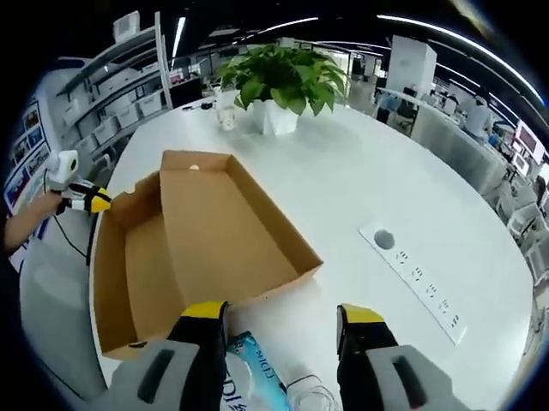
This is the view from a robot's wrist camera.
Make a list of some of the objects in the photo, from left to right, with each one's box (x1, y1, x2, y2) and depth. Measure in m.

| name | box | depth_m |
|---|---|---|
| cardboard box | [94, 151, 322, 360] | 0.222 |
| white storage bin | [138, 91, 162, 117] | 1.305 |
| green potted plant | [218, 45, 346, 134] | 0.366 |

